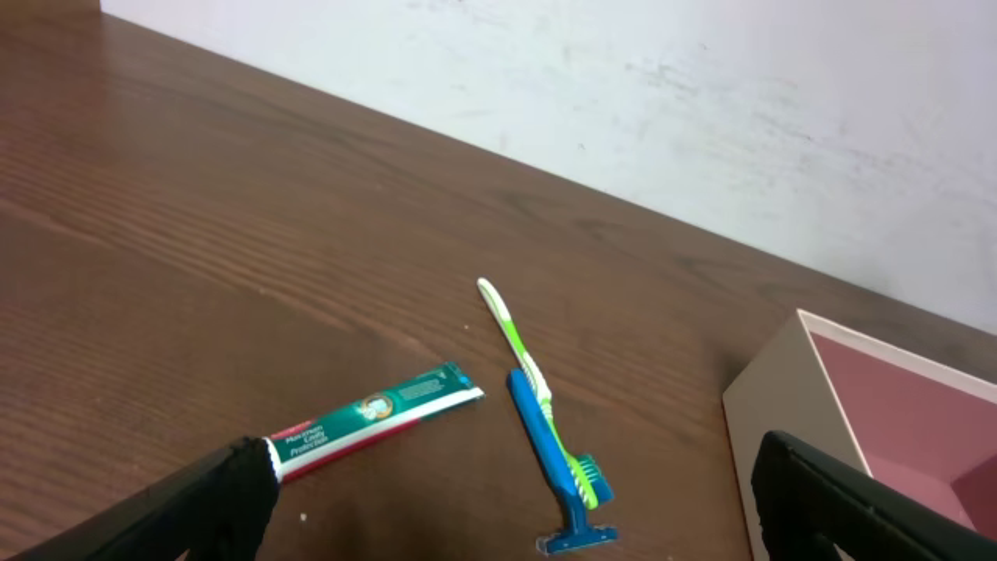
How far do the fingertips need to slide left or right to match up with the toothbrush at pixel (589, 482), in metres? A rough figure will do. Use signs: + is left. -0.05
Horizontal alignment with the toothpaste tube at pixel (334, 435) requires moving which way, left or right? left
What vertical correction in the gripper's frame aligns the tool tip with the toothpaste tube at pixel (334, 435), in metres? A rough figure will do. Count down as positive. 0.10
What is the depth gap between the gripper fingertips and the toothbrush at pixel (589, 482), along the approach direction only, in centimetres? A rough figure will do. 13
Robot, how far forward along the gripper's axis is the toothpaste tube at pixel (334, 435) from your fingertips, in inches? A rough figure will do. 4
